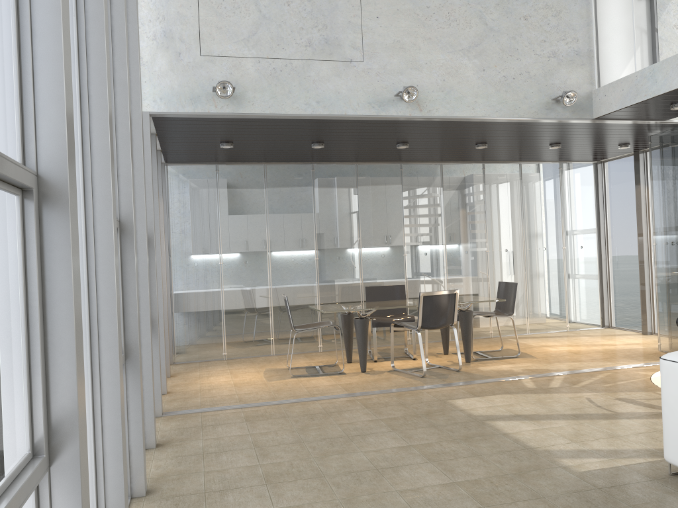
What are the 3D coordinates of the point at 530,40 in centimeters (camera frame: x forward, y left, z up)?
(612, -200, 223)

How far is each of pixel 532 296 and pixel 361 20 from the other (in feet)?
17.6

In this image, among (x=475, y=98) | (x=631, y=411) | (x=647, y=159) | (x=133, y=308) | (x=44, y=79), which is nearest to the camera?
(x=44, y=79)

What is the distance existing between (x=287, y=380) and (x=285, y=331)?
5.77 feet

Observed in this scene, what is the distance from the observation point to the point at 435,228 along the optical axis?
8810 millimetres

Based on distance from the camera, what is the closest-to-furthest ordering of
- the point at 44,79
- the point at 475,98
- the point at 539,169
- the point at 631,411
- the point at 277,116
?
the point at 44,79 < the point at 631,411 < the point at 277,116 < the point at 475,98 < the point at 539,169

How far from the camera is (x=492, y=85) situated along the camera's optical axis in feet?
19.7

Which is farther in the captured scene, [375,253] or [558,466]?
[375,253]

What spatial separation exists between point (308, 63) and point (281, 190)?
2904 millimetres

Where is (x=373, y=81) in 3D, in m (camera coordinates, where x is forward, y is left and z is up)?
(5.70, -0.34, 1.67)

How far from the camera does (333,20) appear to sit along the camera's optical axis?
5.61 m

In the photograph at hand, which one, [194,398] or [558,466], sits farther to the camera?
[194,398]

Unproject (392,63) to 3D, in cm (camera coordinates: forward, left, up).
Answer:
(575, -52, 187)

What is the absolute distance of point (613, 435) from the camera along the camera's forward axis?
4126 mm

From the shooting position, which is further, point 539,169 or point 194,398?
point 539,169

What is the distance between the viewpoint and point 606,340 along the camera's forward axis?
27.1 feet

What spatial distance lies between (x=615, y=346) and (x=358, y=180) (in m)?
4.14

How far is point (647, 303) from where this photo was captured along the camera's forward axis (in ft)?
28.1

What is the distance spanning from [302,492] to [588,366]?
4.37 m

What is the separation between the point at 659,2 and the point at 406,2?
2.98 m

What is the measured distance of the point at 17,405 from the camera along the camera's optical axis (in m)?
1.48

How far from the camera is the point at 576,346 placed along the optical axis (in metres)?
7.83

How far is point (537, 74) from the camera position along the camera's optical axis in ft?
20.1
